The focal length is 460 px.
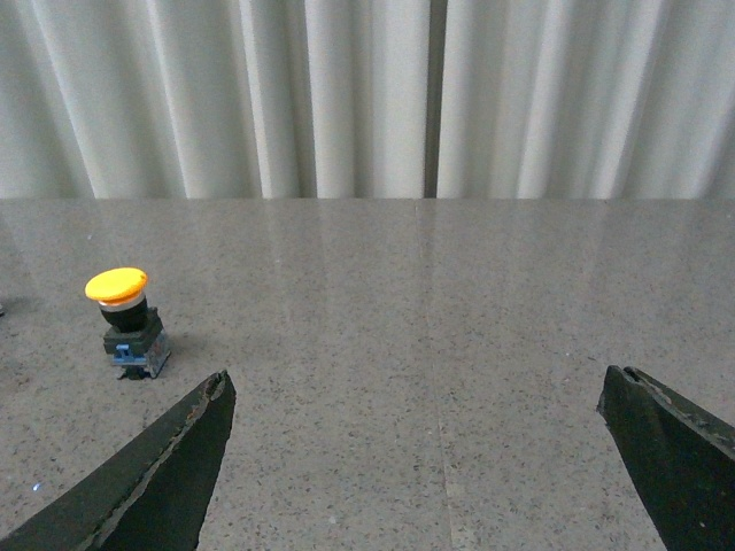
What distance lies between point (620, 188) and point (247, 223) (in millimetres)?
537

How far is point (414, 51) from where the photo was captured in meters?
0.571

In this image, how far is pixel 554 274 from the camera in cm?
46.4

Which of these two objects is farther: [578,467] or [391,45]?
[391,45]

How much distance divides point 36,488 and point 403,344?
0.831ft

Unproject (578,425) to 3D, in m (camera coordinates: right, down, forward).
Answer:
(0.137, 0.094, 0.296)

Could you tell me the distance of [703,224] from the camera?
0.574 m

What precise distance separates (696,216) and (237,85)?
64.4 centimetres

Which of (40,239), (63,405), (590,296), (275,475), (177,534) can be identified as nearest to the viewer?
(177,534)

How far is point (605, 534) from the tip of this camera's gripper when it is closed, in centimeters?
20.8

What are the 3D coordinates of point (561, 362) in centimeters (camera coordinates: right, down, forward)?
(14.8, 6.2, 34.9)

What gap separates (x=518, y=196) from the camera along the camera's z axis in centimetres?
67.5

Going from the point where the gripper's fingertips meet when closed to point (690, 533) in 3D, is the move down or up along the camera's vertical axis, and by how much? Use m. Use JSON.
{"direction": "down", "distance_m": 0.021}

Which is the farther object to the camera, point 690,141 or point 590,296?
point 690,141

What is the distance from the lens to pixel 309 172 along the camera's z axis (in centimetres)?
69.0

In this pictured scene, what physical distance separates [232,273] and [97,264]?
156 mm

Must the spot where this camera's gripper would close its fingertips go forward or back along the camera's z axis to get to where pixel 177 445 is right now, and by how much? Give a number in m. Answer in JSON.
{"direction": "back", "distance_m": 0.025}

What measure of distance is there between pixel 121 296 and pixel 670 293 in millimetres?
471

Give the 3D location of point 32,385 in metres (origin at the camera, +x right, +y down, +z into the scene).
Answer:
(-0.246, 0.076, 0.332)

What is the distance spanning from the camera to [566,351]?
14.17 inches

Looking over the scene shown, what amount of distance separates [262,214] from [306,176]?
0.395ft

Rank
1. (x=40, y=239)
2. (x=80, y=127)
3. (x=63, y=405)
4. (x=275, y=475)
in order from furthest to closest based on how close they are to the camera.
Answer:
(x=80, y=127)
(x=40, y=239)
(x=63, y=405)
(x=275, y=475)

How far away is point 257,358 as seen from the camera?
0.356 meters

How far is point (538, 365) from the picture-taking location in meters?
0.345

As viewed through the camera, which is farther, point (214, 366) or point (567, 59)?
point (567, 59)

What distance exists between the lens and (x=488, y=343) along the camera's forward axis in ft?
1.210

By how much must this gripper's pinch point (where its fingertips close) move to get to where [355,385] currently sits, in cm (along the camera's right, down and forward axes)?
(-1.7, 5.3, 22.9)
